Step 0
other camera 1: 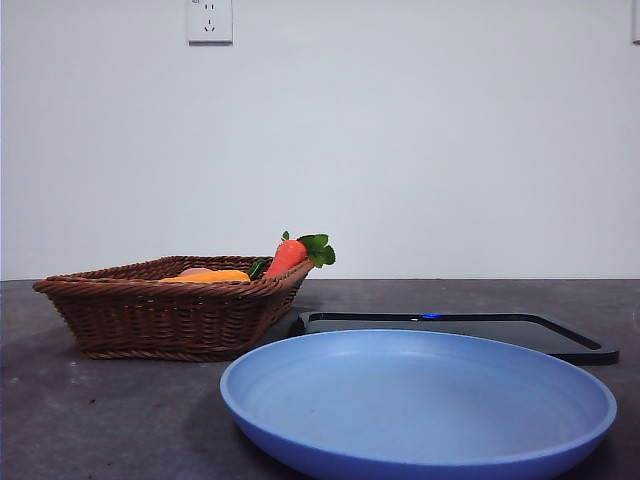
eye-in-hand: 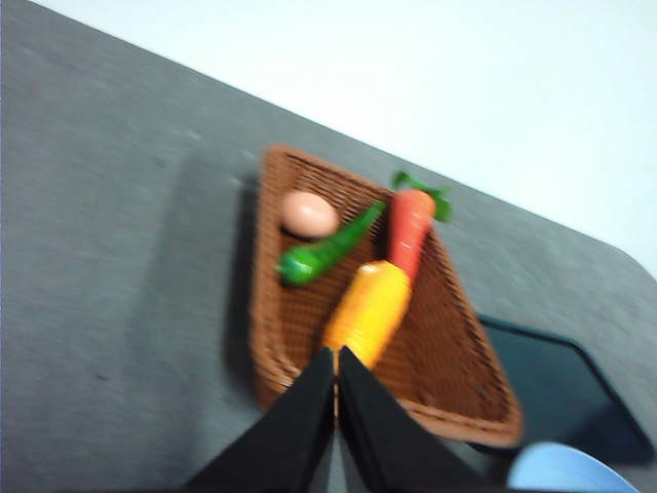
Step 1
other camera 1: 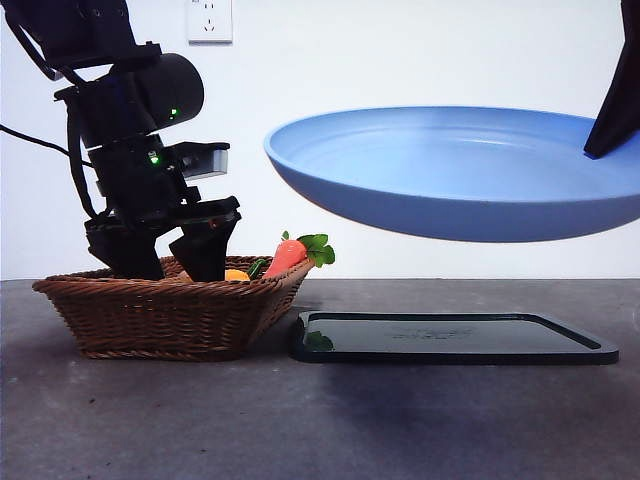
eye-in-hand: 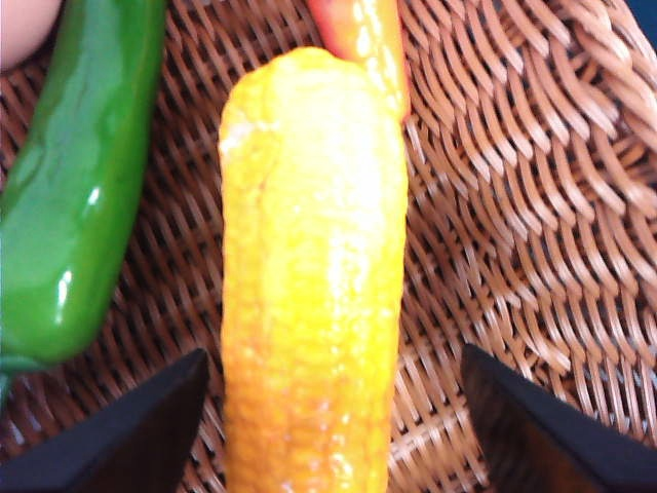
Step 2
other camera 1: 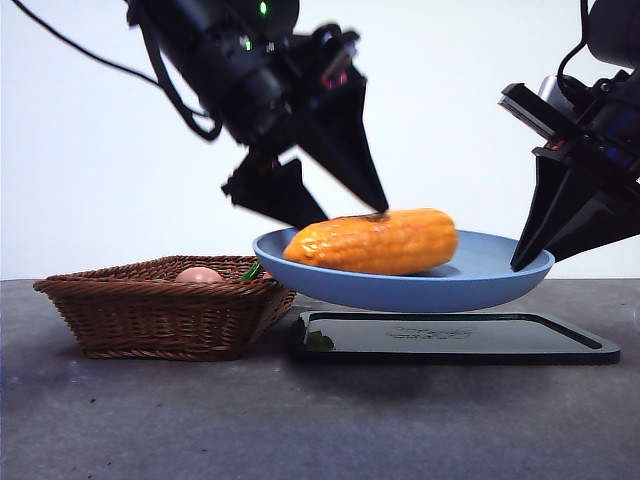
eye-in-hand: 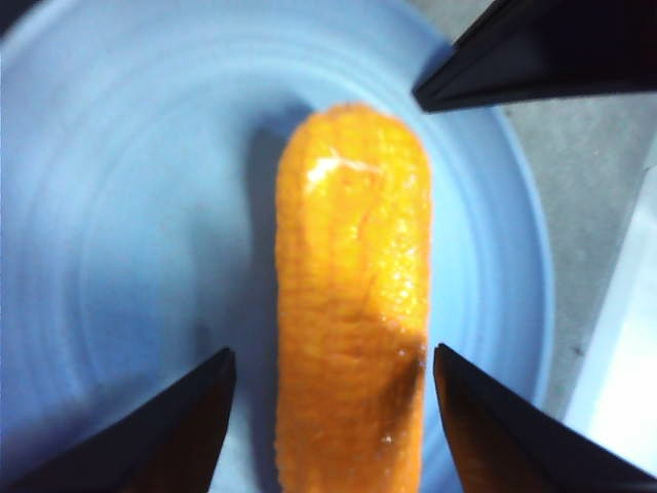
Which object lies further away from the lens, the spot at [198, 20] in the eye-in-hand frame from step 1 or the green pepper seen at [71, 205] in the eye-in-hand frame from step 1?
spot at [198, 20] in the eye-in-hand frame from step 1

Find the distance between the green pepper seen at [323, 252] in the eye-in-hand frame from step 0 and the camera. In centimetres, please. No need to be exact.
40

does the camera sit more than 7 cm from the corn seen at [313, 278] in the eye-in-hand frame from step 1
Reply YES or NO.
YES

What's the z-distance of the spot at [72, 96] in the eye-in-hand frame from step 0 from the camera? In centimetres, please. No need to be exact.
48

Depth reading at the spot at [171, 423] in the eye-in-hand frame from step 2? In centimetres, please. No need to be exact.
9

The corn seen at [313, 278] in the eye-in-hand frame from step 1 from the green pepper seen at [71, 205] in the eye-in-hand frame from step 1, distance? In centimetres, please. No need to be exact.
7

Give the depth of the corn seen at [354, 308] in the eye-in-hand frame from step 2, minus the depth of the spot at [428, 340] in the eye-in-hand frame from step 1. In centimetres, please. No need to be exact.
-3

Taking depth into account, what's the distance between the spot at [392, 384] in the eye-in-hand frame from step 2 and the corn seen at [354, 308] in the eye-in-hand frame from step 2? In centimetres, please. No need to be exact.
2

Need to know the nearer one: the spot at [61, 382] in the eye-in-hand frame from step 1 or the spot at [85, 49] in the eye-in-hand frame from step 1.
spot at [85, 49] in the eye-in-hand frame from step 1

